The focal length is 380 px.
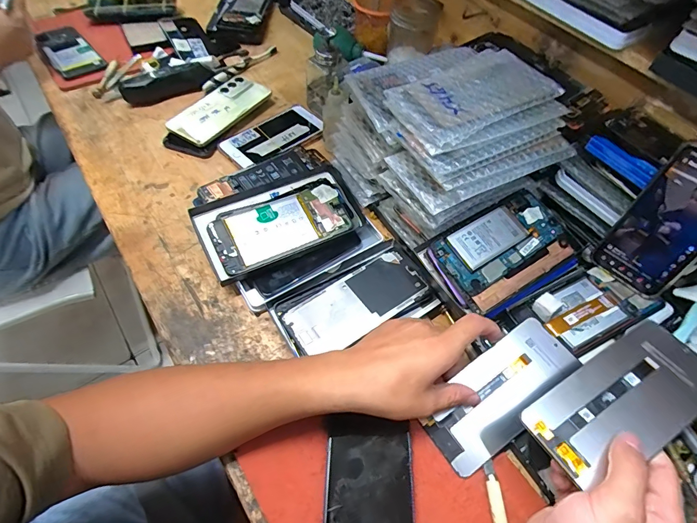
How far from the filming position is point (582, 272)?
438 millimetres

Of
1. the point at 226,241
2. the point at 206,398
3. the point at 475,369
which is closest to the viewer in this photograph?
the point at 206,398

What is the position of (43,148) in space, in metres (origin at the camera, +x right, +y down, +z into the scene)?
(-0.601, -0.222, 0.751)

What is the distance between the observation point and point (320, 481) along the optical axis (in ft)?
1.093

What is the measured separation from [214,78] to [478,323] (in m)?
0.550

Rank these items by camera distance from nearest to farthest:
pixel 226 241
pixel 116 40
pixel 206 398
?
pixel 206 398, pixel 226 241, pixel 116 40

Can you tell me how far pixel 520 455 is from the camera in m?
0.351

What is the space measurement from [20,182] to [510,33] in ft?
2.530

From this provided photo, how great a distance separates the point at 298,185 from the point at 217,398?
27.5 cm

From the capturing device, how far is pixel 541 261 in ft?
1.343

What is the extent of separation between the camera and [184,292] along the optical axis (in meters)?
0.423

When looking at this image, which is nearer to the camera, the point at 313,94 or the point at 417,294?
the point at 417,294

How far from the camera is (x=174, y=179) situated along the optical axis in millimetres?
508

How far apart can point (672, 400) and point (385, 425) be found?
0.229 m

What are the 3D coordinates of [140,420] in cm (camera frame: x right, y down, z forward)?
(-16.2, 12.4, 29.6)

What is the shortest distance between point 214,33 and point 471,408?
689 mm

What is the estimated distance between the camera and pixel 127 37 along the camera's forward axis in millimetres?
685

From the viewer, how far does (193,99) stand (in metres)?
0.585

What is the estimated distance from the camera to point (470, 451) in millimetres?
350

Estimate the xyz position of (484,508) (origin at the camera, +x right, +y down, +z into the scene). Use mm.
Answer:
(118, 214, 330)

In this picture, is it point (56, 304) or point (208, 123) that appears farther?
point (56, 304)

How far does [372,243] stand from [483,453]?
25.1 centimetres

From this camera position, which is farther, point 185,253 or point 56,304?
point 56,304
